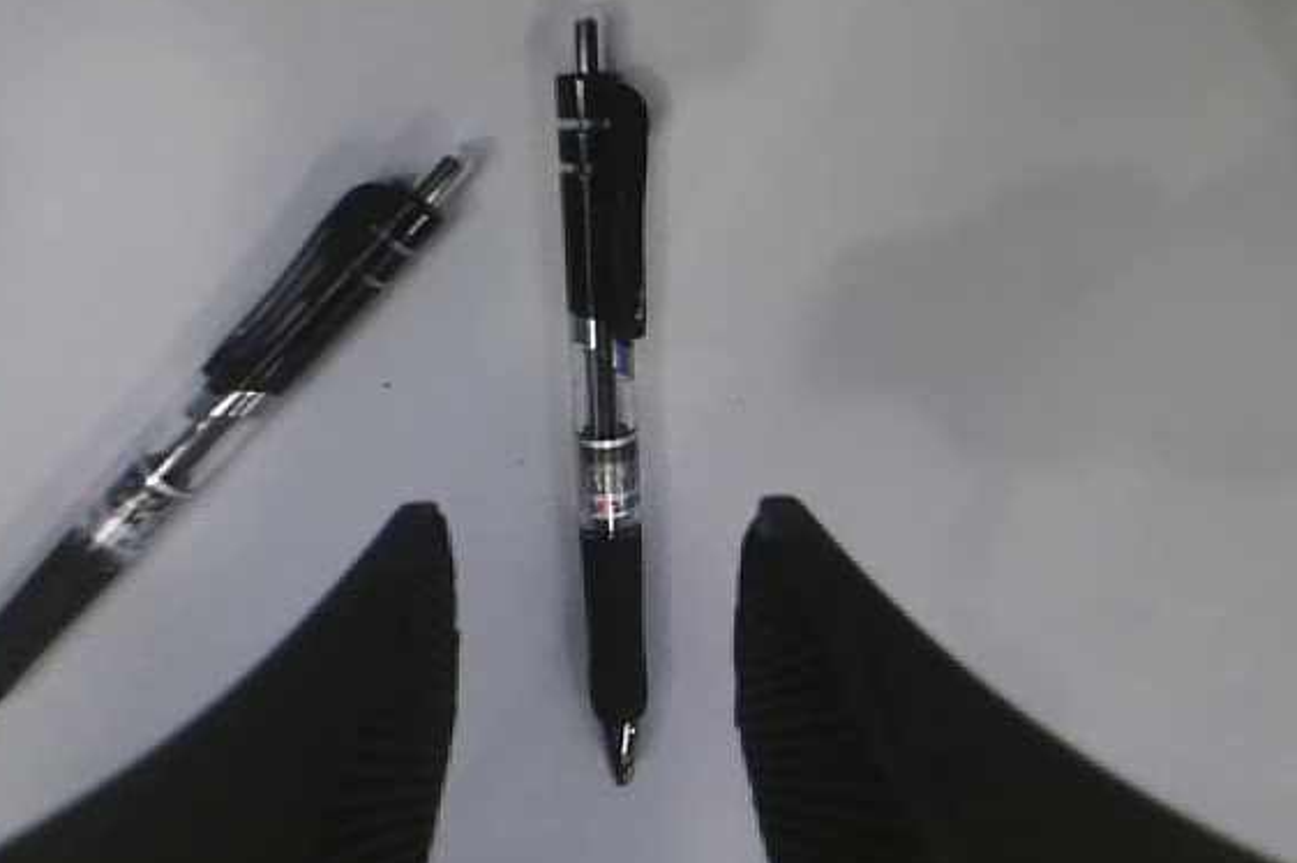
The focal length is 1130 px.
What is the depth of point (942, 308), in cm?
21.5
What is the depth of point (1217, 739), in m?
0.24
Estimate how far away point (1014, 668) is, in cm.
23.3
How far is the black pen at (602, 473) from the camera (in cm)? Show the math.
Physical span ≈ 12.3 cm
Edges: (602, 70), (602, 728)
Span in pixels = 728 − 70 = 658 px
Distance = focal length × physical span / span in pixels = 1130 × 12.3 / 658 = 21.1 cm
